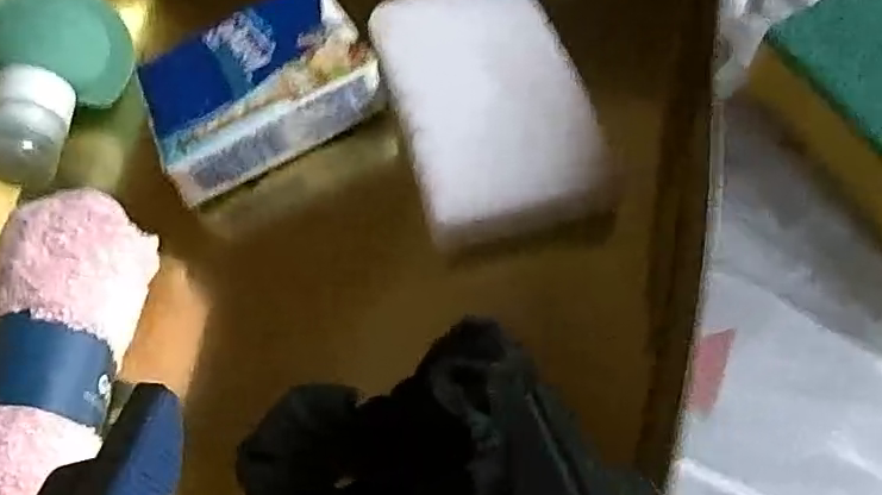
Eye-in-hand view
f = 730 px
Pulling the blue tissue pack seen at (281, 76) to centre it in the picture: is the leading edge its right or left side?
Right.
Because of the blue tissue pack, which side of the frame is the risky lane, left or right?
Left.
